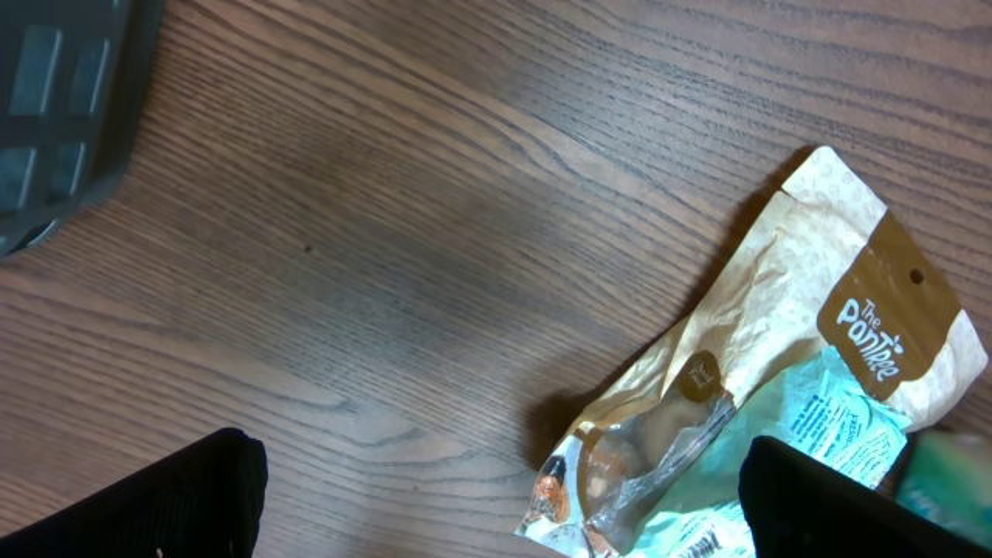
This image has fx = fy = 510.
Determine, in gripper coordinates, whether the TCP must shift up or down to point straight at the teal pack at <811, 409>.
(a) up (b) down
(b) down
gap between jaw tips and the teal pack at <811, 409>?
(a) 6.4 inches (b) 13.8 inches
(a) 6.4 inches
